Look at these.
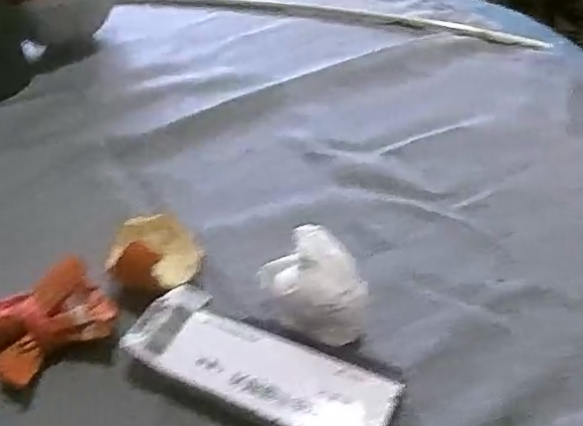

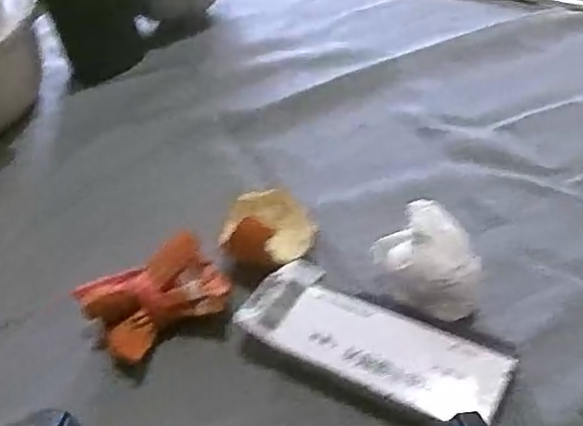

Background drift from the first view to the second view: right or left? Right
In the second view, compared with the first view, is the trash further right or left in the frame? Right
